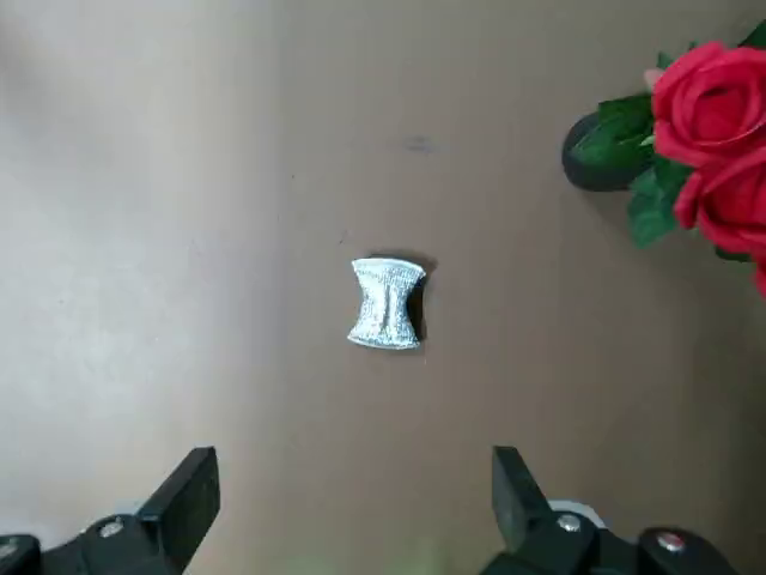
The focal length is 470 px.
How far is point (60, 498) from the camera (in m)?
0.658
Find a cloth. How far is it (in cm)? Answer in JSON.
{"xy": [387, 303], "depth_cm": 58.6}
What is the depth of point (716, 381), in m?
0.626
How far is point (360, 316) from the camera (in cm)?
60.4
